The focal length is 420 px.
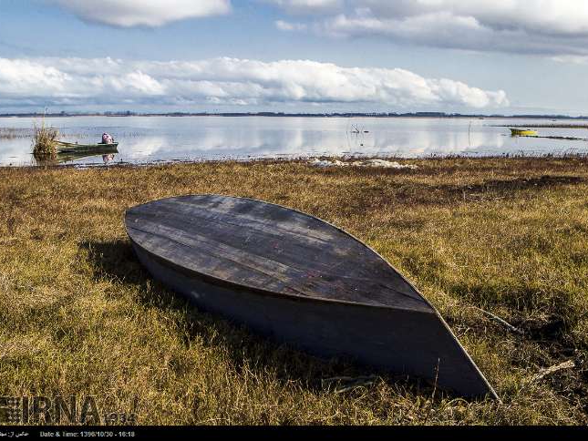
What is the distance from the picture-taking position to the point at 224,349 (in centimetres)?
367

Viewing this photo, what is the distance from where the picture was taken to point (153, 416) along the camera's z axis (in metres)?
2.82

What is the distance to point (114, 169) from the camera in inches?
787

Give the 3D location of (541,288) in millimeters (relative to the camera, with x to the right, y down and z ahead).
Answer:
(2717, 747, 4658)

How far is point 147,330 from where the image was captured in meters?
4.00

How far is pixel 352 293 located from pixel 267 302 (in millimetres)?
823

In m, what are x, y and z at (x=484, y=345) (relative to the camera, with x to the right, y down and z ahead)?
(1.70, 1.12, 3.77)

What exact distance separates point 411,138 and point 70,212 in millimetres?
65015

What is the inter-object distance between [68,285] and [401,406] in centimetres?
406

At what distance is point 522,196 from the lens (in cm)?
1101

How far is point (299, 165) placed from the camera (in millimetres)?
22487

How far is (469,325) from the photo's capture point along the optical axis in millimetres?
4197

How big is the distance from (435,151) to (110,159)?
2776 centimetres

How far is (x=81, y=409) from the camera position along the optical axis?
113 inches

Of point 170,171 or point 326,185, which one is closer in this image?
point 326,185

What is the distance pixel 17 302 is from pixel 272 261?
2667mm

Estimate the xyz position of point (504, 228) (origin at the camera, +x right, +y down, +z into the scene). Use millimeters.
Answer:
(3751, 138, 7541)

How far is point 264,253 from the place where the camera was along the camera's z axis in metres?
4.44

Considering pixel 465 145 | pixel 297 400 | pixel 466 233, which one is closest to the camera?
pixel 297 400

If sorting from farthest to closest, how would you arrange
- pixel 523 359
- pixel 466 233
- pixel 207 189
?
pixel 207 189, pixel 466 233, pixel 523 359

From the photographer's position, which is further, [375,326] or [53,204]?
[53,204]

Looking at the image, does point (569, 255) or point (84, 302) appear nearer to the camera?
point (84, 302)

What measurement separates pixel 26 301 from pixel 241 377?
2631 mm
